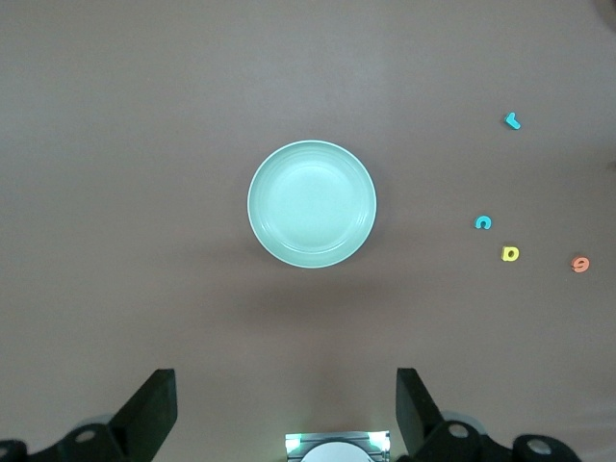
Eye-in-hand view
From the lens, pixel <249, 279> is about 62.0 centimeters away.
The estimated depth of pixel <294, 247> from the camera is 59.7 centimeters.
The depth of pixel <357, 331> is 64.1 centimeters.
Seen from the camera, pixel <466, 297> lies at a depth of 62.9 centimeters.
